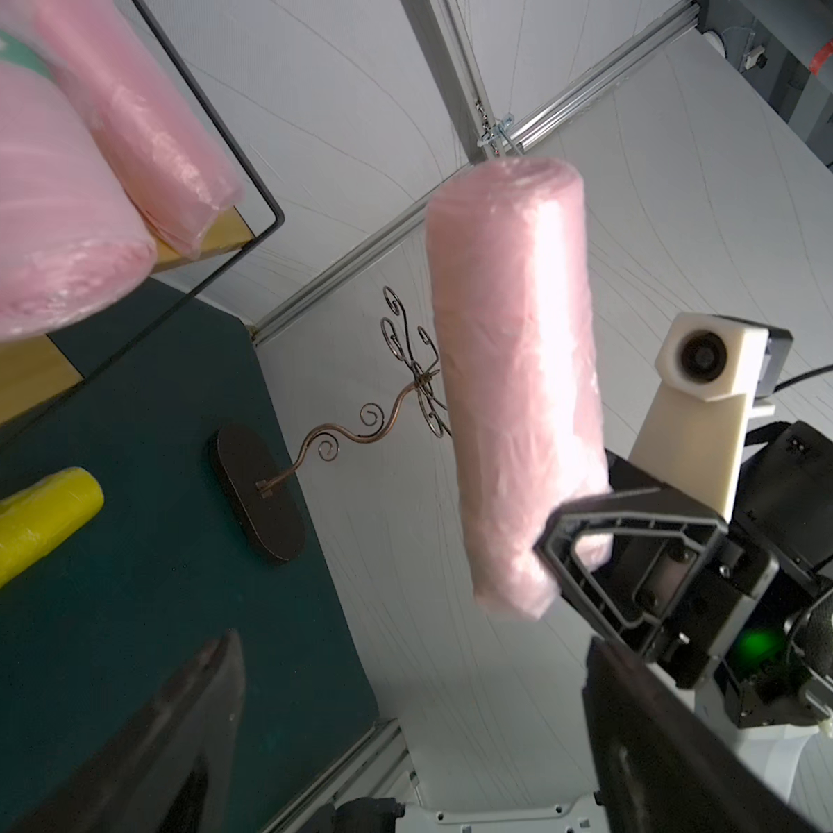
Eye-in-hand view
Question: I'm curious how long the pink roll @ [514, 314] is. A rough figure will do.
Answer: around 14cm

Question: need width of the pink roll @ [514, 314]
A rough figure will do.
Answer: roughly 5cm

